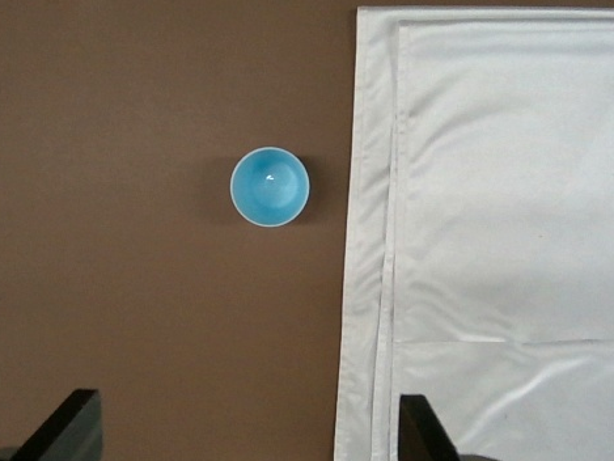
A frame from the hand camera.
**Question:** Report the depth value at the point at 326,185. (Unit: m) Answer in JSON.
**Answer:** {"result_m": 0.570}

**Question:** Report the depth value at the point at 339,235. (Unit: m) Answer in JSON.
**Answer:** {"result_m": 0.576}

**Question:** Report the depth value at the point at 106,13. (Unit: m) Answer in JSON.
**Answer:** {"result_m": 0.548}

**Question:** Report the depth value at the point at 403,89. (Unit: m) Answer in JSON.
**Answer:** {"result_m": 0.555}

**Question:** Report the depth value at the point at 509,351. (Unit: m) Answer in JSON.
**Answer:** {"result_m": 0.588}

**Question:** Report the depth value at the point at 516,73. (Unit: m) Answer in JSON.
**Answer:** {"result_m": 0.553}

